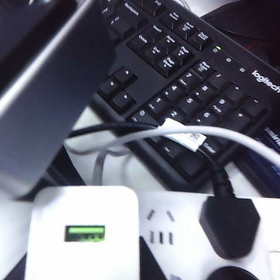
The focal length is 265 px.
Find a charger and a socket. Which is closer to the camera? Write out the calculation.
Charger: at (82, 234), depth ≈ 7.7 cm
Socket: at (188, 248), depth ≈ 17.5 cm
Comparison: 7.7 < 17.5
Closer to the camera: charger
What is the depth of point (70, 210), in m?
0.079
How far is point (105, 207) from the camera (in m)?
0.079
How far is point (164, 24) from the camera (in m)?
0.273
